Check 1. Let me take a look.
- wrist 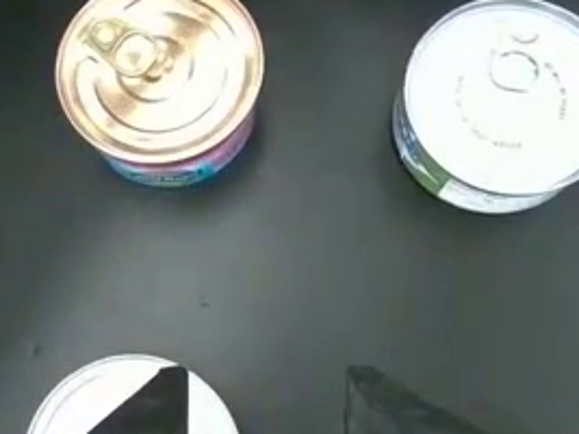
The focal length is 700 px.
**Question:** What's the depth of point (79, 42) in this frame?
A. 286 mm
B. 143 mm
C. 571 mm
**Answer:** A

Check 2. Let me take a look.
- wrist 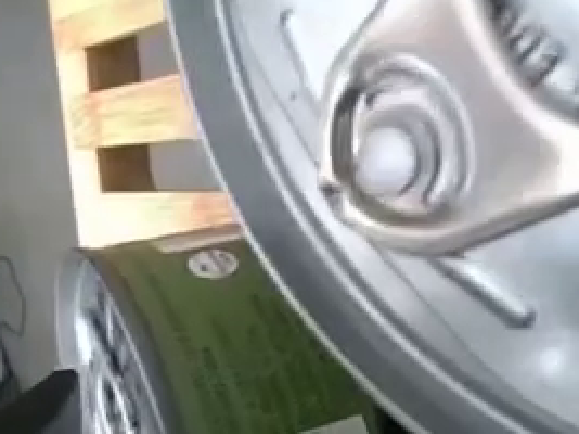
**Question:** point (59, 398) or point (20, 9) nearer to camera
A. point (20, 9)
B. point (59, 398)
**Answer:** B

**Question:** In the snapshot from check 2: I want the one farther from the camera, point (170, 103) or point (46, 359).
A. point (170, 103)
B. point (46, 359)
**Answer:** B

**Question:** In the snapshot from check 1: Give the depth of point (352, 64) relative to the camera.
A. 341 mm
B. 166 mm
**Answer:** A

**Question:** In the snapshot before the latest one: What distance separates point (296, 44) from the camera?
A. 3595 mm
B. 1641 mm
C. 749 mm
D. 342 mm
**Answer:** D

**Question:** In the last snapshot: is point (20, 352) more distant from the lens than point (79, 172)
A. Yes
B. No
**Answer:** A

